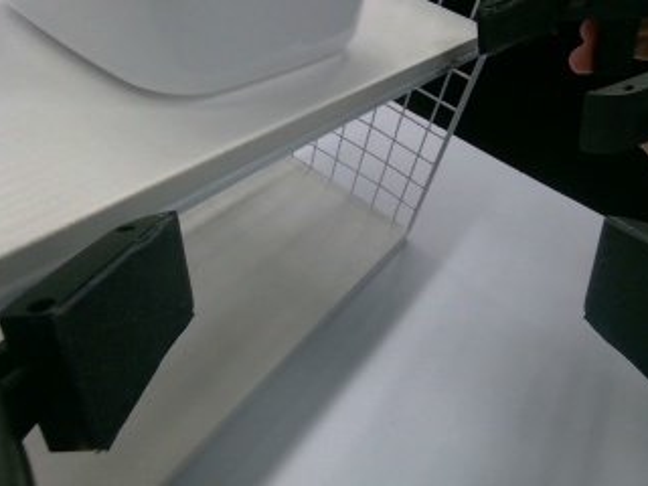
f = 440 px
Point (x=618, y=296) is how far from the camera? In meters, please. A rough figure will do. 0.08
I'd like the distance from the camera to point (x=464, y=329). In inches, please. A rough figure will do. 14
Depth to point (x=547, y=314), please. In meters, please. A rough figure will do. 0.39
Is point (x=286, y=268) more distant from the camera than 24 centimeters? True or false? true
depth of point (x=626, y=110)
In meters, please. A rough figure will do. 0.13
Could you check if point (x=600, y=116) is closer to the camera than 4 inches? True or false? false
